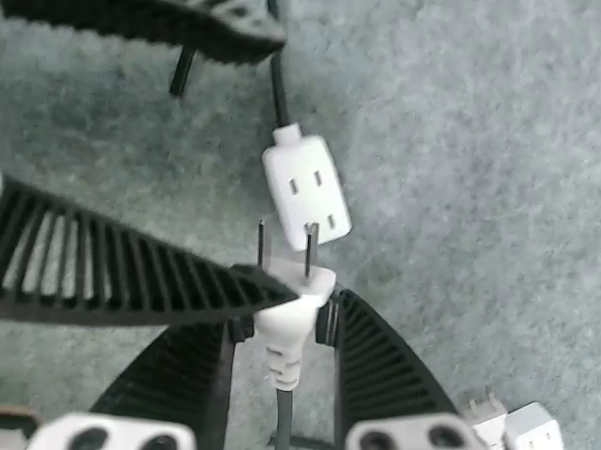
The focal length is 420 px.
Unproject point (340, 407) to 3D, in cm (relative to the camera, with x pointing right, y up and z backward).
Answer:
(0.6, -3.5, -8.3)

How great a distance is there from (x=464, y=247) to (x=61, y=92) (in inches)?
8.38

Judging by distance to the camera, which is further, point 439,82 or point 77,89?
point 439,82

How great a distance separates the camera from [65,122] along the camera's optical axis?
0.19 meters

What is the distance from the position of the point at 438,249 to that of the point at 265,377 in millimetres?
119

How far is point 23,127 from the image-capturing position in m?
0.19

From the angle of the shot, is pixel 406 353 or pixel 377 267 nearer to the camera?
pixel 406 353

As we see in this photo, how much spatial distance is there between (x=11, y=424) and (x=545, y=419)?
30.1 centimetres

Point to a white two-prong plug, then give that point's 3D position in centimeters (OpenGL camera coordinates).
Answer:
(286, 329), at (-0.6, -2.7, -11.1)

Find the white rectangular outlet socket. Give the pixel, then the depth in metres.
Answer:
[308,194], 0.194 metres

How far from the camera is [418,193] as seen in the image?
0.22 meters

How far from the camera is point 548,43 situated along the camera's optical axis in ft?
0.70

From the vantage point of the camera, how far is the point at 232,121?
0.20m

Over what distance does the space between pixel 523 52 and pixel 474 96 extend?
0.03 metres

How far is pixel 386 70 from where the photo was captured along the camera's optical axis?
0.672 feet

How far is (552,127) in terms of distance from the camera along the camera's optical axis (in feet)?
0.74

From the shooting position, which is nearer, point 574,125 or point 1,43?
point 1,43

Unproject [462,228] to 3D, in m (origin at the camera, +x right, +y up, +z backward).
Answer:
(0.085, -0.002, -0.233)

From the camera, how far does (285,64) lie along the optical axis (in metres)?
0.20
